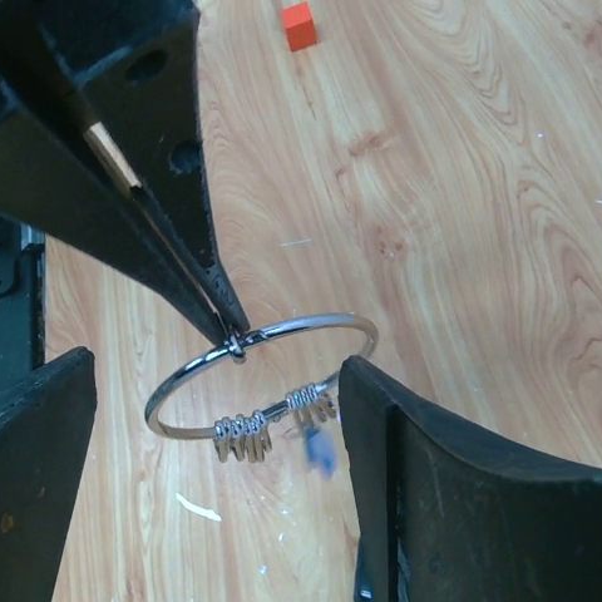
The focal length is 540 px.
In this wrist-cam shot, is the small orange block at (300,28) on the left or the right side of the fingers? Tell me briefly. Right, I think.
Estimate the distance between the camera and the small orange block at (300,28). Tell me briefly. About 45.5 centimeters.
